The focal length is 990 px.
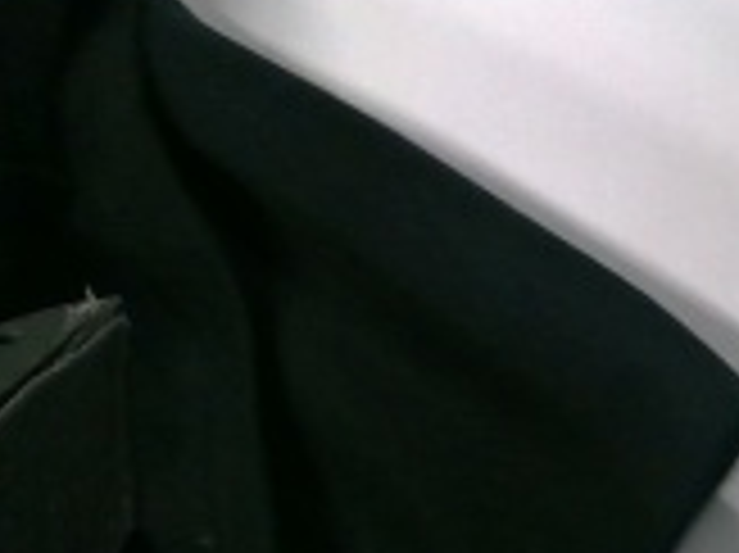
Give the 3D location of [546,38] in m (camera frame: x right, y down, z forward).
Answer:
(0.036, -0.048, 0.194)

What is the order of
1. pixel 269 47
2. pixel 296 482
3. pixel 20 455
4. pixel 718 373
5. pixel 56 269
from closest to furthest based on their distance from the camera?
1. pixel 20 455
2. pixel 718 373
3. pixel 296 482
4. pixel 56 269
5. pixel 269 47

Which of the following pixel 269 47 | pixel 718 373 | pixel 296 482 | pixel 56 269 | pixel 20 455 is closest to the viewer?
pixel 20 455

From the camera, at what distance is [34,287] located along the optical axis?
18.9 cm

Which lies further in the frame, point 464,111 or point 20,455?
point 464,111

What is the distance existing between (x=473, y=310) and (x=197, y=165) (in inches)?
2.28

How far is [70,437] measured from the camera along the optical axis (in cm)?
8.4

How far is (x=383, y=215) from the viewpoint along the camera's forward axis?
0.17m

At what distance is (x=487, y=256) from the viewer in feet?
0.54

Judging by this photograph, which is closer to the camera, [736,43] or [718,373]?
[718,373]

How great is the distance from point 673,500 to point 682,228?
4.8cm

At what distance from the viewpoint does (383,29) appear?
211mm

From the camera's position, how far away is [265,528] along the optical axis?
0.17m

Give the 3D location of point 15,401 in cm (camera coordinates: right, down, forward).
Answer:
(-2.5, 0.9, 7.6)

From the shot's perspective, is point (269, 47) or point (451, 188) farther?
point (269, 47)

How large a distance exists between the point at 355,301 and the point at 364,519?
0.122 feet

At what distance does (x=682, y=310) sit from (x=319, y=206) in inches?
2.54

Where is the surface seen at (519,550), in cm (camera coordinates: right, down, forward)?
(2.3, 4.2, 14.8)

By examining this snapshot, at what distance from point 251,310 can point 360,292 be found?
0.02 m

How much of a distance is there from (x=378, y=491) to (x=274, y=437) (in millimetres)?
22

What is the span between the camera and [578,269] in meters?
0.16

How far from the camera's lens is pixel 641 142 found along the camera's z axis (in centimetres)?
17.5

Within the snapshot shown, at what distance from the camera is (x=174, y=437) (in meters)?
0.18
